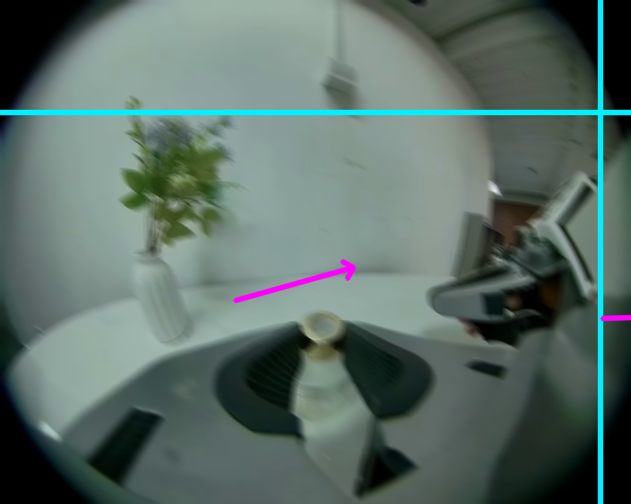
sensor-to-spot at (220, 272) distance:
12.0 inches
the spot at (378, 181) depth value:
15.8 inches
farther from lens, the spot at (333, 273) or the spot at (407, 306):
the spot at (333, 273)
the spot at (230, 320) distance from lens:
8.0 inches
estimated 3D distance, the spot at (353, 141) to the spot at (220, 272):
18.6 inches
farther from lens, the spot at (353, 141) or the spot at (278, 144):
the spot at (353, 141)
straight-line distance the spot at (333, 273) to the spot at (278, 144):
13.9 inches
